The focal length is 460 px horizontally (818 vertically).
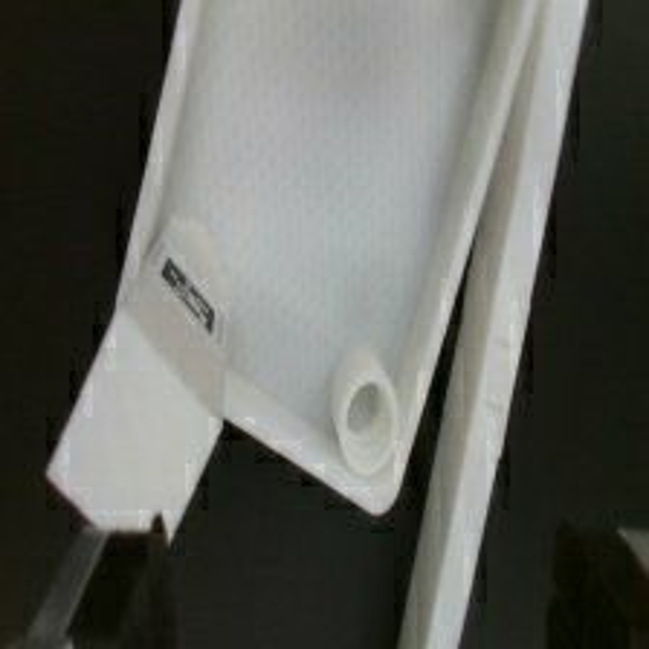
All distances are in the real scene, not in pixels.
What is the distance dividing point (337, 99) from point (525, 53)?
98 mm

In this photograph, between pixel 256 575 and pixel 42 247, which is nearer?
pixel 42 247

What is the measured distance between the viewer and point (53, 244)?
22.7 centimetres

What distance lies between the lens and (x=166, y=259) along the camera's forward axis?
0.556 ft

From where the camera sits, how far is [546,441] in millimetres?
299

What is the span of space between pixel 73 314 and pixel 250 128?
0.341 ft

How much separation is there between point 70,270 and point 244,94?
100 mm

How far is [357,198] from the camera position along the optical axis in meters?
0.25

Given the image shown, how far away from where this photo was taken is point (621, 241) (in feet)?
0.94

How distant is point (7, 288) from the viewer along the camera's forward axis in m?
0.23

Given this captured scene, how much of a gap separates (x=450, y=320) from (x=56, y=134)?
215mm

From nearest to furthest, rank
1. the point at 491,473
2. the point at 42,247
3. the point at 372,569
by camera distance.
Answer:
the point at 42,247, the point at 491,473, the point at 372,569

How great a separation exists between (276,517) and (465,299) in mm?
132

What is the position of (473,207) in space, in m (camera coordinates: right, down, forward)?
(0.077, -0.033, 0.243)

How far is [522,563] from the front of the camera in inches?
12.20

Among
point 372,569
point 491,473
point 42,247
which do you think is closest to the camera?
point 42,247

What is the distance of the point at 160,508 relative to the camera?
0.12 metres

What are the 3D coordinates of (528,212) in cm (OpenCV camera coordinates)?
(10.5, -3.2, 24.2)

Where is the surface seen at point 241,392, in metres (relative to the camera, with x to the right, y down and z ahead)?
(-0.045, 0.021, 0.237)

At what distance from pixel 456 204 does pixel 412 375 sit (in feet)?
0.19

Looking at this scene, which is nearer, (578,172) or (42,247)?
(42,247)

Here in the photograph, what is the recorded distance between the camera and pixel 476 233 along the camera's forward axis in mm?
260

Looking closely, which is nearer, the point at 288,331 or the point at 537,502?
the point at 288,331
